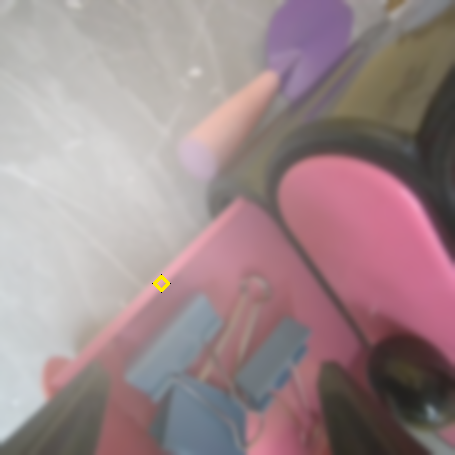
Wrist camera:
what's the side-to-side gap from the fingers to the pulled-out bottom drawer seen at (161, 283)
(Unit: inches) Left 0.9 inches
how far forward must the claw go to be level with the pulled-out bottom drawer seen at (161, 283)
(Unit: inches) 1.1 inches
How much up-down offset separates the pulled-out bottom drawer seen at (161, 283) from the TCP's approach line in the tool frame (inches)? Up 0.7 inches
